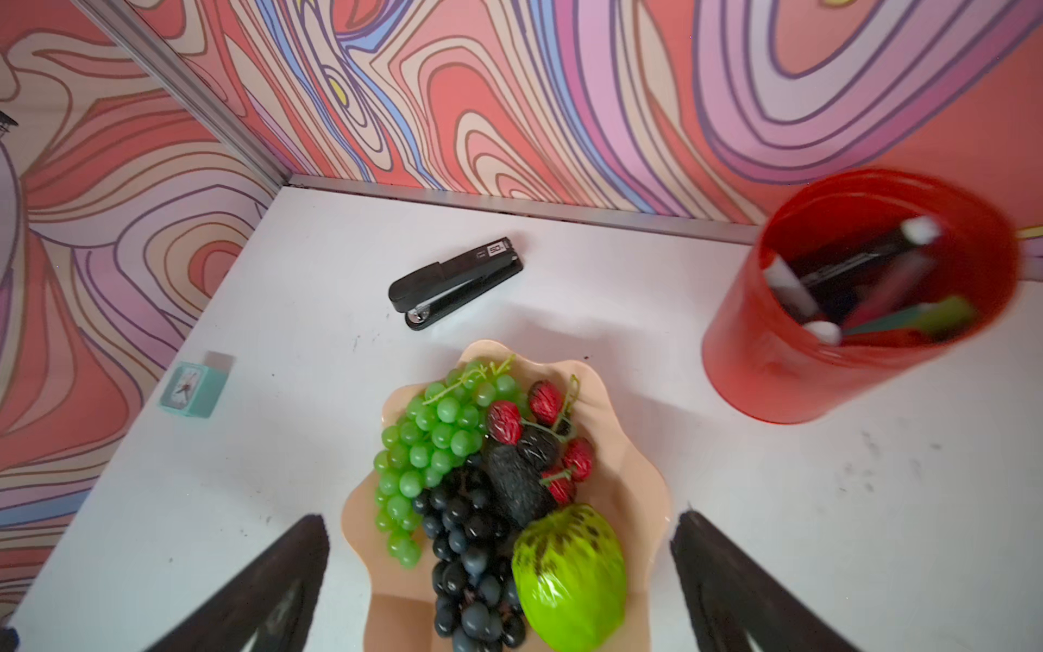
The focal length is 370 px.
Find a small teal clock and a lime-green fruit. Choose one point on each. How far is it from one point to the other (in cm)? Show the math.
Small teal clock: at (193, 388), depth ≈ 47.2 cm
Lime-green fruit: at (566, 564), depth ≈ 21.8 cm
Offset across the image ≈ 44.0 cm
Depth offset = 47.2 − 21.8 = 25.4 cm
Distance = √(offset across the image² + depth offset²) = √(44.0² + 25.4²) = 50.8 cm
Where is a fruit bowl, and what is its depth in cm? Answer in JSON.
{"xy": [624, 490], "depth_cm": 27.5}
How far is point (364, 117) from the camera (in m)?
0.482
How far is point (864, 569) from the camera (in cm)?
25.1
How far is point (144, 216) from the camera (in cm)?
53.8
